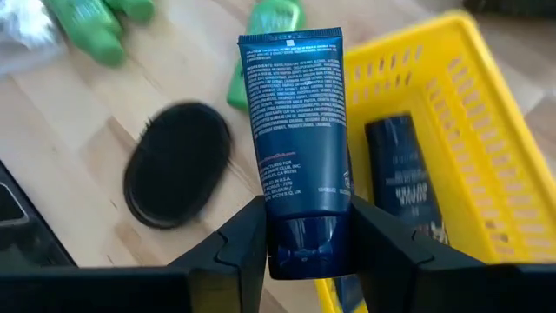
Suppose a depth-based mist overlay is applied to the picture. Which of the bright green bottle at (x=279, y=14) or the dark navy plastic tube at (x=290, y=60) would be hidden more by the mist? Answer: the bright green bottle
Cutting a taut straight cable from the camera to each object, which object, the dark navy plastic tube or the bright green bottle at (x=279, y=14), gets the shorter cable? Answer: the dark navy plastic tube
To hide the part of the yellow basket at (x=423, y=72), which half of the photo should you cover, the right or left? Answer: right
